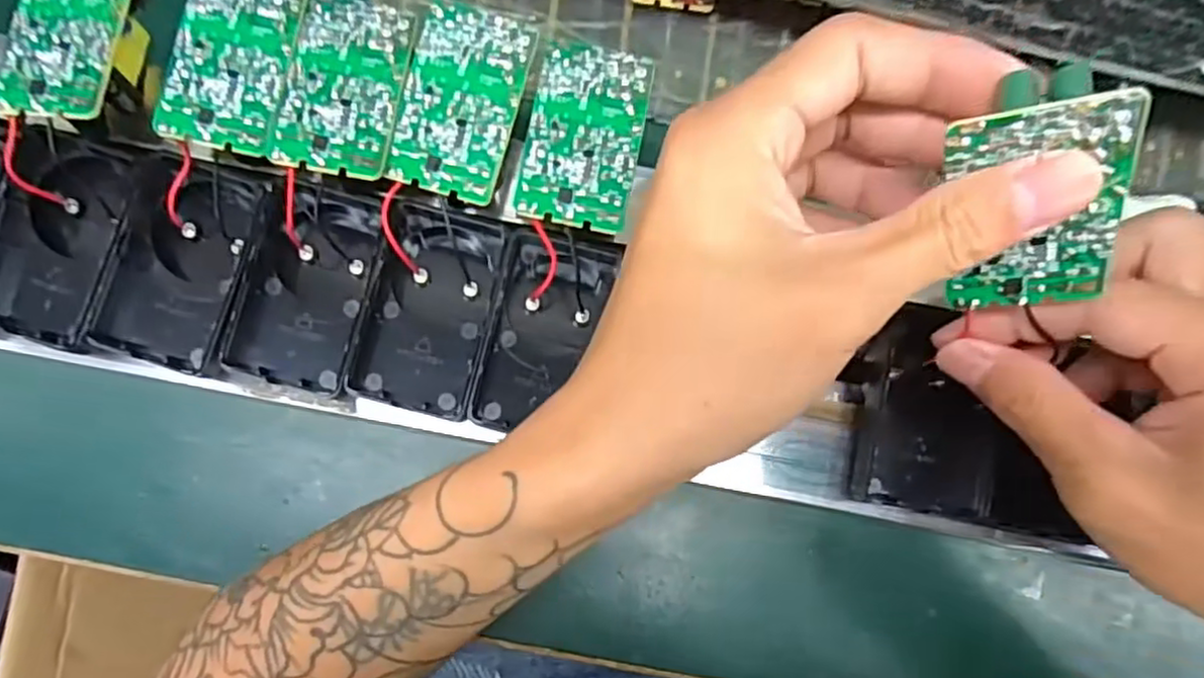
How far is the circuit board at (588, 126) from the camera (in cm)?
22.5
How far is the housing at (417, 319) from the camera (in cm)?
24.4
